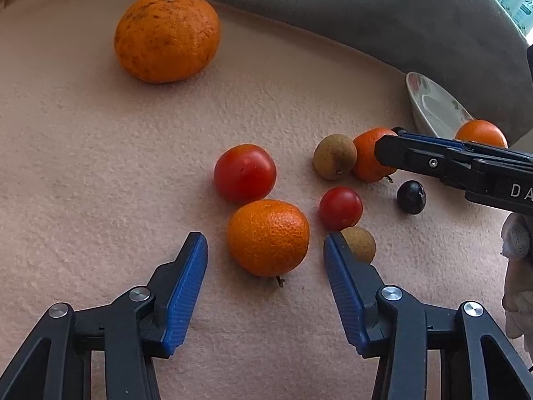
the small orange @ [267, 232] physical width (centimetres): 4
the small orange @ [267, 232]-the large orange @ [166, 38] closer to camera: small orange
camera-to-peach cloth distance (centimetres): 11
